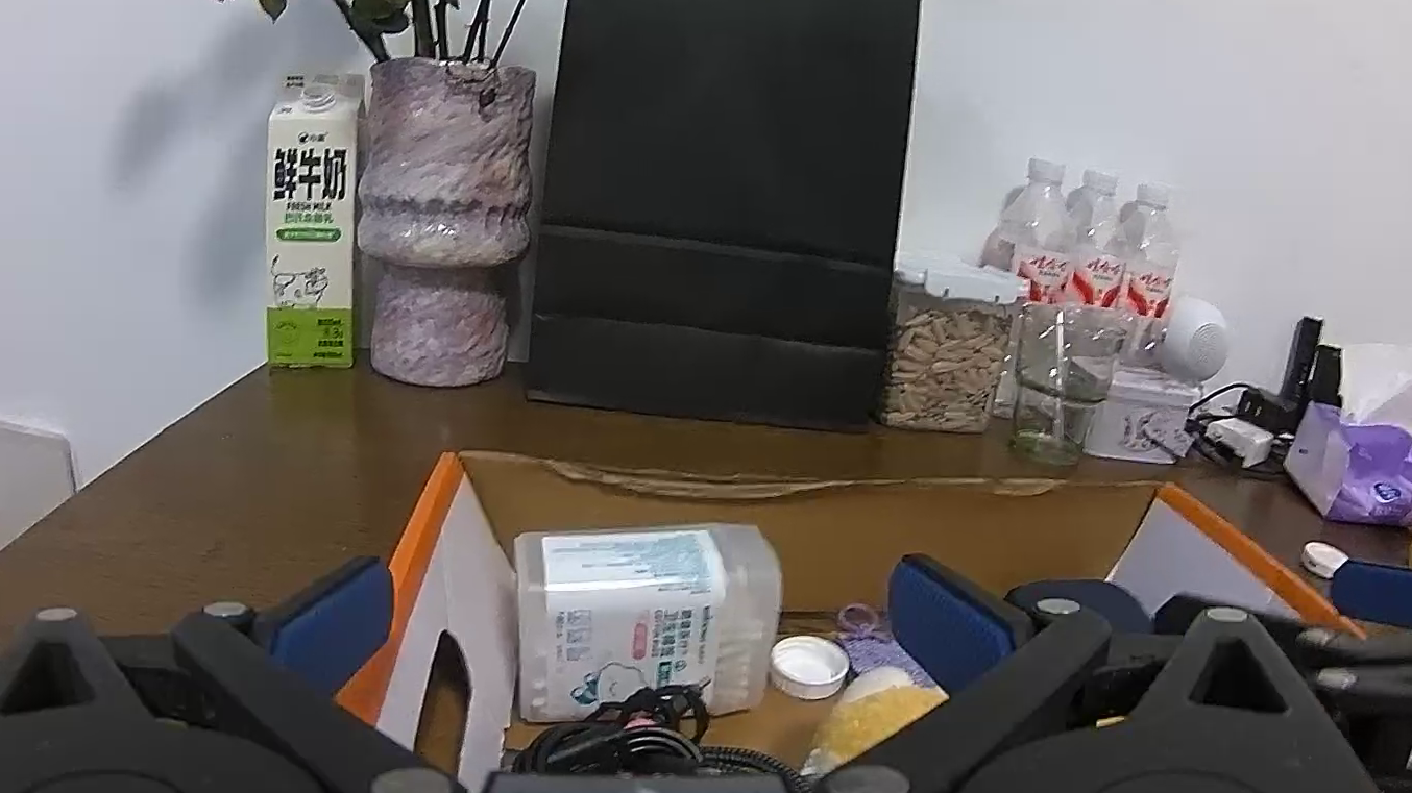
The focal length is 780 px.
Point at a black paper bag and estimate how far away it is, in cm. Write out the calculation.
Location: (723, 215)
Edges: (542, 178), (900, 210)
Size in the image = sqrt((900 - 542)**2 + (210 - 178)**2) = 359 px
Real size ~ 25.6 cm
Distance = focal length * real size / size in the image = 780 * 25.6 / 359 = 55.6 cm
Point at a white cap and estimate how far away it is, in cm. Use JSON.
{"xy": [811, 668], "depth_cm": 27.5}
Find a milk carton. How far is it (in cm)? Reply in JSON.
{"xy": [313, 225], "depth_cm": 56.3}
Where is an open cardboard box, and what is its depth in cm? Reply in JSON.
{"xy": [806, 519], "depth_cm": 30.6}
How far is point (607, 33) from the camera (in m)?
0.51
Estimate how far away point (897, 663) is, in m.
0.28
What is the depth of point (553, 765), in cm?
18.8
